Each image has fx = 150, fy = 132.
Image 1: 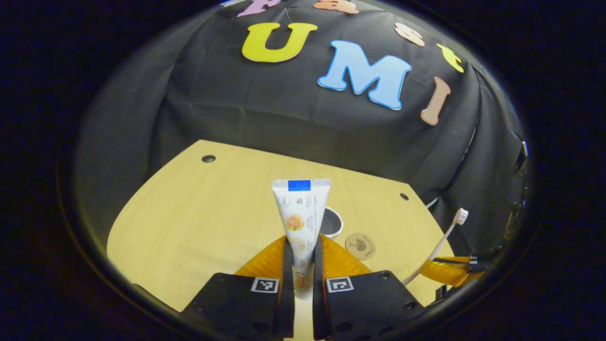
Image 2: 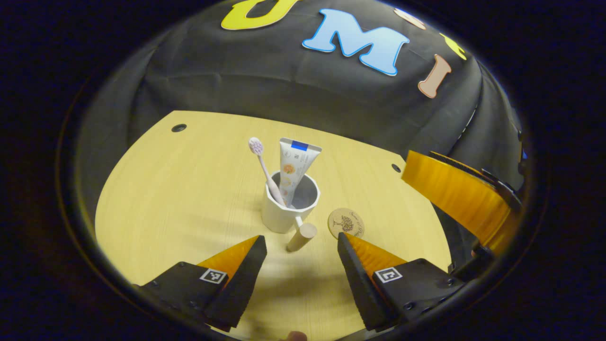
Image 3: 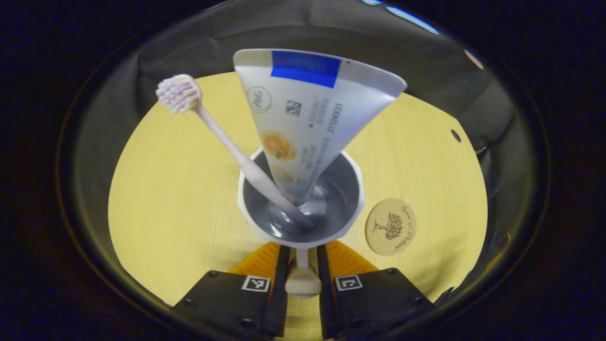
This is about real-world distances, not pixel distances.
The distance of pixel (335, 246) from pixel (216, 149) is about 0.242 m.
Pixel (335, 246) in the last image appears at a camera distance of 0.114 m.
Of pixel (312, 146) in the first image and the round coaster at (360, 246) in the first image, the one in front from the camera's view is the round coaster at (360, 246) in the first image.
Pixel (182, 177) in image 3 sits 0.207 m from the camera.
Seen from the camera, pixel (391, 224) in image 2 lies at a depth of 0.369 m.
